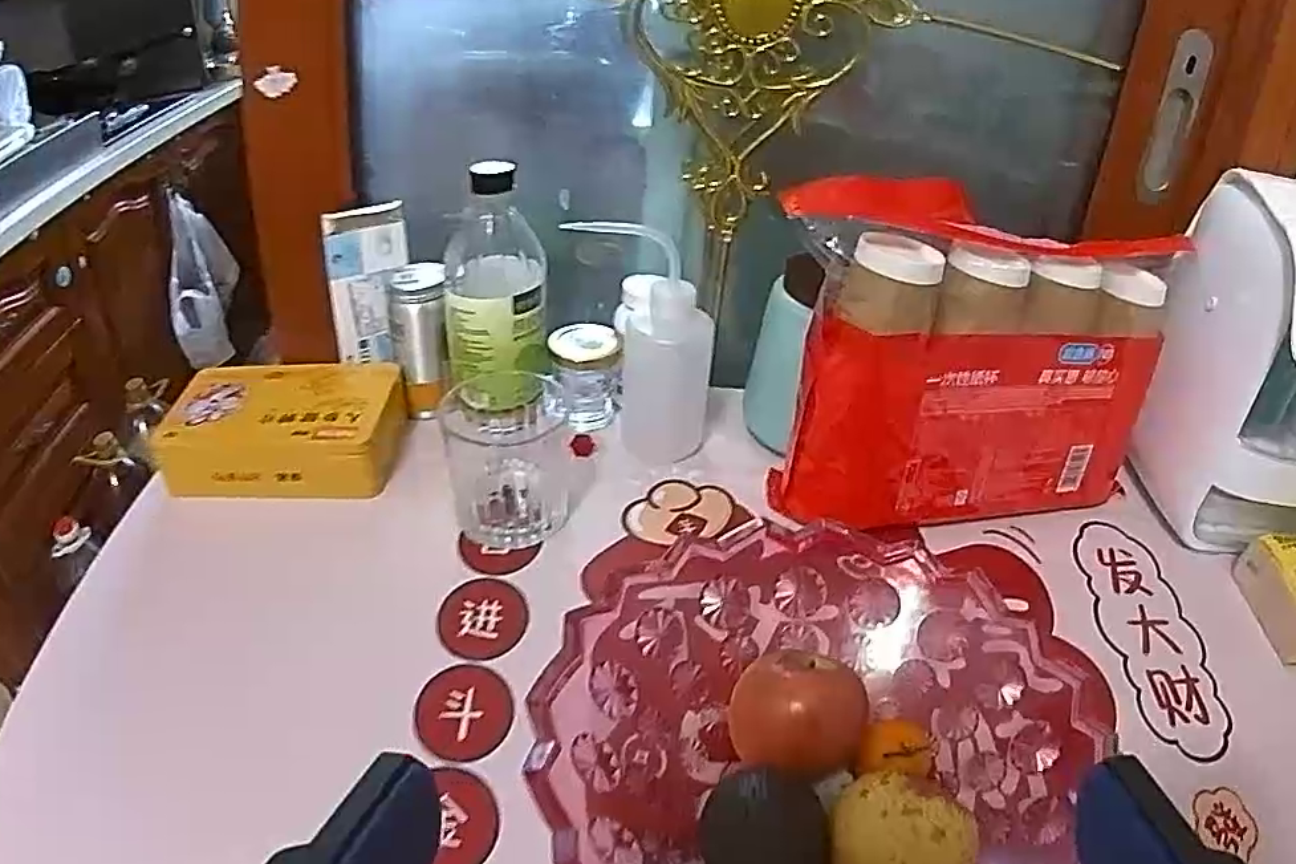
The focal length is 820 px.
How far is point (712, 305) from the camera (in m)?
0.674
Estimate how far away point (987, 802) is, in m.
0.390
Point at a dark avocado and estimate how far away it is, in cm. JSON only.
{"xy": [763, 842], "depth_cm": 32.6}
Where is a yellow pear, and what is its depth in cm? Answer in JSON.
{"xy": [906, 842], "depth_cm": 32.1}
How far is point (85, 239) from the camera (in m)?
1.076
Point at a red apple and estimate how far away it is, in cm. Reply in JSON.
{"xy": [796, 709], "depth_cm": 38.1}
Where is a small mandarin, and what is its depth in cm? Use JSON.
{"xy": [896, 749], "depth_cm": 39.0}
